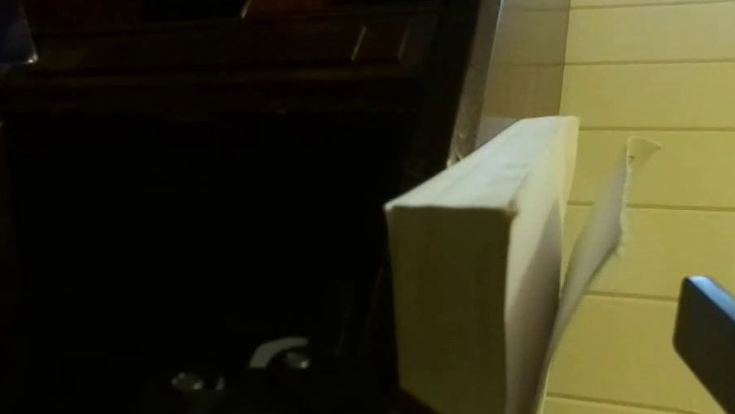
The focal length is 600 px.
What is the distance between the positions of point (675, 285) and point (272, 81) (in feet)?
1.176

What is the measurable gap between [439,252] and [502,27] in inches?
5.89

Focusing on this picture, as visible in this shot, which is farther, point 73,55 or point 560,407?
point 560,407

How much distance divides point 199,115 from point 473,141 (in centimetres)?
13.0

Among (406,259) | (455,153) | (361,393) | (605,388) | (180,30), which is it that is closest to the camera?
(361,393)

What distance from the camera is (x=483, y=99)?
207mm

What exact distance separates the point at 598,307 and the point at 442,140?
0.314 metres

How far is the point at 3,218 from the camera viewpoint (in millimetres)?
320

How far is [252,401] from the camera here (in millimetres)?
112

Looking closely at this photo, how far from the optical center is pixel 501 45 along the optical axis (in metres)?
0.237

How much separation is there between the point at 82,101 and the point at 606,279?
0.383 meters

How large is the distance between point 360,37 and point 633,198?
34.7 cm

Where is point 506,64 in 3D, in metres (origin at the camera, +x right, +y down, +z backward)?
(0.059, -0.060, -0.253)

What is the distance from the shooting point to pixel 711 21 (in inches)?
22.91

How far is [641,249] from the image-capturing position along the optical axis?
47.5cm

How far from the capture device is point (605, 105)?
56.3cm

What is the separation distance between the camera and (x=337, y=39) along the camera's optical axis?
25.5 centimetres

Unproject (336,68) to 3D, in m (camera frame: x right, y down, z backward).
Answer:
(-0.012, -0.056, -0.246)

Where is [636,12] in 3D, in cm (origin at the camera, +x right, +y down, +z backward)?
(28.2, -20.4, -61.8)

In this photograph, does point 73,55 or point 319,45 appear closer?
point 319,45

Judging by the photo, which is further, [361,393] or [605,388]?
[605,388]

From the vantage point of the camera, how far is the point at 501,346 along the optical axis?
121mm

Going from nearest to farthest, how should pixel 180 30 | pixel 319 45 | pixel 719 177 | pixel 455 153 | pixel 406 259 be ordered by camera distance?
pixel 406 259
pixel 455 153
pixel 319 45
pixel 180 30
pixel 719 177
